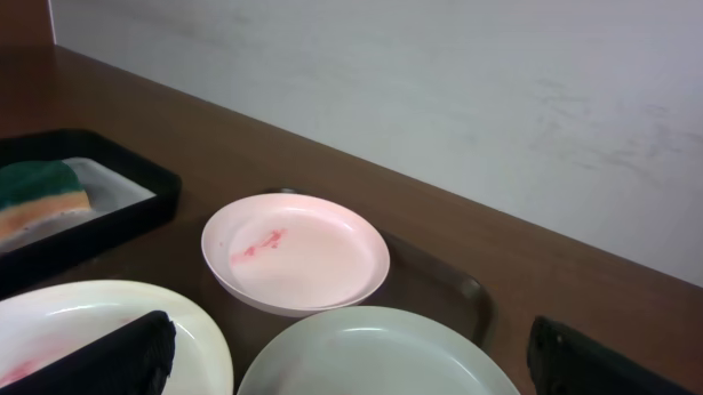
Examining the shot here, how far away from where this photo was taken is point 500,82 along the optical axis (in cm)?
54.0

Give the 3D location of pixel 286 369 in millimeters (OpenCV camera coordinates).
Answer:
(-48, 126, 270)

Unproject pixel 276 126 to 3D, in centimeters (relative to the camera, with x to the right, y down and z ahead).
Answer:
(-14.5, -13.7, 71.2)

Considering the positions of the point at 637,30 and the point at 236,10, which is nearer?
the point at 637,30

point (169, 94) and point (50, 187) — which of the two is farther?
point (169, 94)

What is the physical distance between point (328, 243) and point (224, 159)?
23.1 cm

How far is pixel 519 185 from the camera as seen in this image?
0.577 meters

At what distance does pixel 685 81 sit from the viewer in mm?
459

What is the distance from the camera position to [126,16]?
2.518 feet

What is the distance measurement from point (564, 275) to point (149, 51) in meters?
0.865

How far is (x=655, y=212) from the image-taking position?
0.517m

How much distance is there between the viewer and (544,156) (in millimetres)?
549

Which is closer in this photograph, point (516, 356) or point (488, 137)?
point (516, 356)

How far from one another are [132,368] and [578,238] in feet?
2.070

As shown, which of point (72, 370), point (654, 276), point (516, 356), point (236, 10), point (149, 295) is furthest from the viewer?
point (236, 10)

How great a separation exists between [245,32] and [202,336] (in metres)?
0.574

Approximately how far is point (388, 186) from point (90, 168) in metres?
0.401

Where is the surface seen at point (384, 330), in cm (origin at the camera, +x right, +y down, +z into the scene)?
(2.8, 11.3, 31.4)

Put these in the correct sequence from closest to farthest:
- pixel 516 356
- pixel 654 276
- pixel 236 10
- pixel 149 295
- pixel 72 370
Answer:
pixel 72 370 → pixel 149 295 → pixel 516 356 → pixel 654 276 → pixel 236 10

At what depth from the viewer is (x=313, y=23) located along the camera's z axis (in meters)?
0.617

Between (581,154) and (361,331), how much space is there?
0.425 meters

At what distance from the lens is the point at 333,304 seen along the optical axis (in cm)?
34.0

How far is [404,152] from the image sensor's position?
2.073 feet
